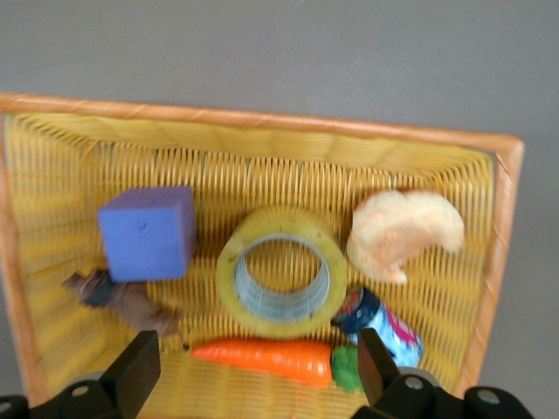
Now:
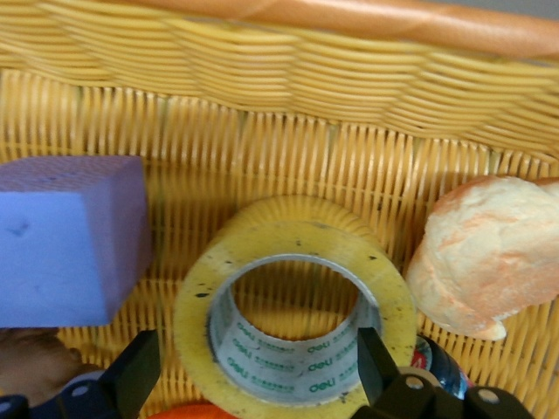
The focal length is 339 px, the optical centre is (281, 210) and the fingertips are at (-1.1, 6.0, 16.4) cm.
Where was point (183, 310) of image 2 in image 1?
[221, 269]
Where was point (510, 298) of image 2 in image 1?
[395, 254]
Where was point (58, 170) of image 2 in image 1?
[152, 196]
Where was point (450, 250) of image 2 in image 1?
[362, 230]
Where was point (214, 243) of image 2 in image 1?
[236, 232]
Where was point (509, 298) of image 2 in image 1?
[394, 254]
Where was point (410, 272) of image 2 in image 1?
[347, 244]
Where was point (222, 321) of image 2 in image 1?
[241, 278]
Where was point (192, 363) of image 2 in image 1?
[226, 299]
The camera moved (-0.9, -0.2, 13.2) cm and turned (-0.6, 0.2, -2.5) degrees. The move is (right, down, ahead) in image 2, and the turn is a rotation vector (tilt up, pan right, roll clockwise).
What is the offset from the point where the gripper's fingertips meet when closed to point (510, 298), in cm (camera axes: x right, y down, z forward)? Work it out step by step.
In image 1: (395, 254)
Lens distortion: small
Without the rotation = (395, 254) rotated by (0.6, -0.2, 2.5) degrees = (392, 255)
Disparity in x = 392 - 510 = -118 px
Pixels from centre = 392 - 281 = 111 px
Depth = (focal length * move right - pixels from centre * move ahead) / disparity = (339 * (-0.9) - 111 * 13.2) / (-118) = (-305.1 - 1465.2) / (-118) = -1770.3 / (-118) = 15.0 cm
Right of the camera = (x - centre x) * depth / focal length = (510 - 281) * 15.0 / 339 = 10.1 cm
Down from the camera = (y - centre y) * depth / focal length = (298 - 210) * 15.0 / 339 = 3.9 cm
Offset = (right, down, depth) - fingertips = (10.1, 3.9, 15.0) - (-1.1, 6.0, 16.4) = (11.2, -2.1, -1.4) cm
Between the fingers? no
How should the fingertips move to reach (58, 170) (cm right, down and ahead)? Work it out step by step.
In image 1: (152, 196)
Lens distortion: small
Without the rotation = (152, 196) rotated by (0.6, -0.2, 2.5) degrees = (151, 187)
Disparity in x = 151 - 58 = 93 px
Pixels from centre = 151 - 281 = -130 px
Depth = (focal length * move right - pixels from centre * move ahead) / disparity = (339 * (-0.9) - (-130) * 13.2) / 93 = (-305.1 - (-1716)) / 93 = 1410.9 / 93 = 15.2 cm
Right of the camera = (x - centre x) * depth / focal length = (58 - 281) * 15.2 / 339 = -10.0 cm
Down from the camera = (y - centre y) * depth / focal length = (170 - 210) * 15.2 / 339 = -1.8 cm
Offset = (right, down, depth) - fingertips = (-10.0, -1.8, 15.2) - (-1.1, 6.0, 16.4) = (-8.9, -7.8, -1.2) cm
Between the fingers? no
